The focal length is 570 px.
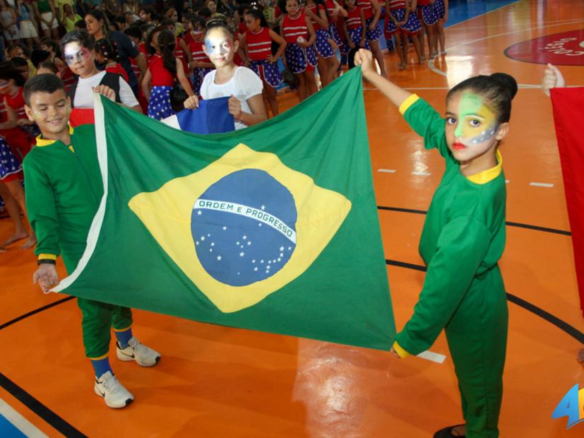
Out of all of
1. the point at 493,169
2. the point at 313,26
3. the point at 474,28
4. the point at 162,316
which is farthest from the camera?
the point at 474,28

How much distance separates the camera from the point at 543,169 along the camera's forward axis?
5.50 meters

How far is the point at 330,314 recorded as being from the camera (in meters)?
2.59

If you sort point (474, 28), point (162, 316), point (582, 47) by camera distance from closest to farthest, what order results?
1. point (162, 316)
2. point (582, 47)
3. point (474, 28)

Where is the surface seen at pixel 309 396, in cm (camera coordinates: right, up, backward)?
(10, -98, -317)

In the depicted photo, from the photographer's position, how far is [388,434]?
2.83 m

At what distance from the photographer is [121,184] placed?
9.95 feet

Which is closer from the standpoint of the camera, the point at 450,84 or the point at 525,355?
the point at 525,355

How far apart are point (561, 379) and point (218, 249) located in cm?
191

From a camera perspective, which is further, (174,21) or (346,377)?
(174,21)

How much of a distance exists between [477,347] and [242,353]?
175cm

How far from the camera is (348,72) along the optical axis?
2646 mm

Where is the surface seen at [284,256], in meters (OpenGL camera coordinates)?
(-0.03, -0.18, -2.77)

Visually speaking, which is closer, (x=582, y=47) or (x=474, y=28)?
(x=582, y=47)

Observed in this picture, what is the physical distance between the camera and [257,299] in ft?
9.13

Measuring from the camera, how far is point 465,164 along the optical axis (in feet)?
7.18

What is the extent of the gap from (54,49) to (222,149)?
695cm

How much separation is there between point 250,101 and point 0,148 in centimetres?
304

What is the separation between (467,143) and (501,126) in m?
0.15

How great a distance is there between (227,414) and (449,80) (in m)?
7.85

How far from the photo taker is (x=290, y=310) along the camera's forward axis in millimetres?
2678

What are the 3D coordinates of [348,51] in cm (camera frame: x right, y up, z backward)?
(104, 308, -1059)

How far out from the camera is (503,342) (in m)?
2.35
